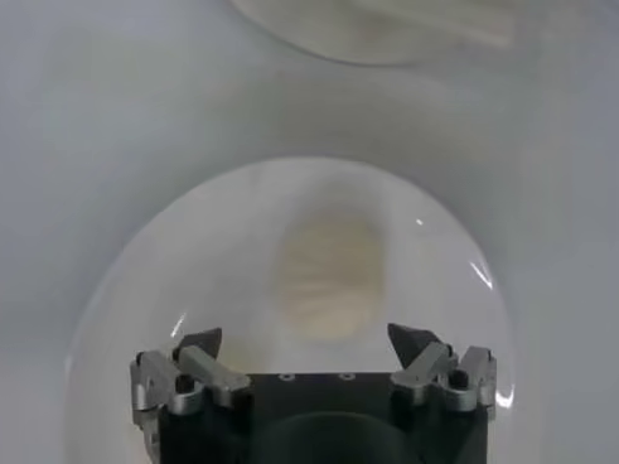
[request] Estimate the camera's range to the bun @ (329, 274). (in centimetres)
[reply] 29.6
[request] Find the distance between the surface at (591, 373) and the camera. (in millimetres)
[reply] 378
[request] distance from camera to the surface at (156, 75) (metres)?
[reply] 0.273
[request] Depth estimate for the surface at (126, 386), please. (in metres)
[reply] 0.250
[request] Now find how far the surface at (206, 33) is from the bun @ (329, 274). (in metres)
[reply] 0.188
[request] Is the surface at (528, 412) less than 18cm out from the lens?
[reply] no
